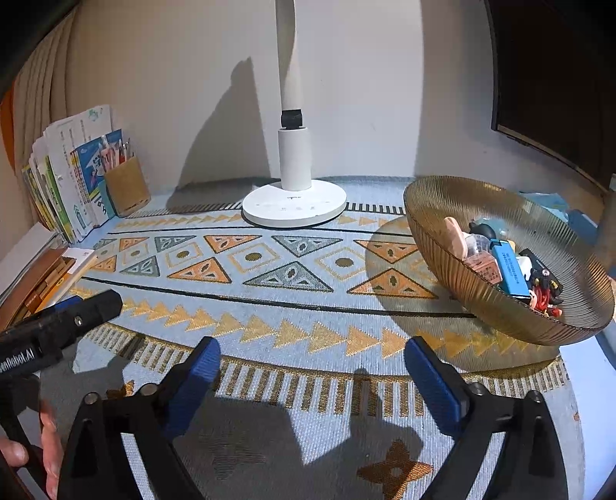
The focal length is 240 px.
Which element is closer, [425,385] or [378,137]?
[425,385]

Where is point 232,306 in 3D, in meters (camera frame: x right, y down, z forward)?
(-0.070, 0.030, 0.203)

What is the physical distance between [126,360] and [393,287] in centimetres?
25.5

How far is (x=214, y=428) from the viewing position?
119mm

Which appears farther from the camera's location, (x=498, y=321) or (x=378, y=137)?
(x=378, y=137)

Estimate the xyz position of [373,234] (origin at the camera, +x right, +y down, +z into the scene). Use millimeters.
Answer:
(78, -48, 286)

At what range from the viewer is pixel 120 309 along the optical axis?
4.55 inches

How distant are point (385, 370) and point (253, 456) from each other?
4.10 inches

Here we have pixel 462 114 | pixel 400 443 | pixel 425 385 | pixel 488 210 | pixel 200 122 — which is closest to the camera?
pixel 425 385

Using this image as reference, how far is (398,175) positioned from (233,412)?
0.431 meters

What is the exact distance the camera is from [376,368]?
0.152 m

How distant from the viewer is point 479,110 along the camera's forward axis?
0.266 m

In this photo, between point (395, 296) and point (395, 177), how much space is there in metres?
0.285

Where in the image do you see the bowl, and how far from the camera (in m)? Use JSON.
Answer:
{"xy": [501, 307], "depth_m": 0.109}

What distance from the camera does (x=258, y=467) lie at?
101mm

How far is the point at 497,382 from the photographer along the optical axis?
0.407 ft

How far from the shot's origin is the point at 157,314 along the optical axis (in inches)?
7.66

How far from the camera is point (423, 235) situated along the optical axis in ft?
0.511
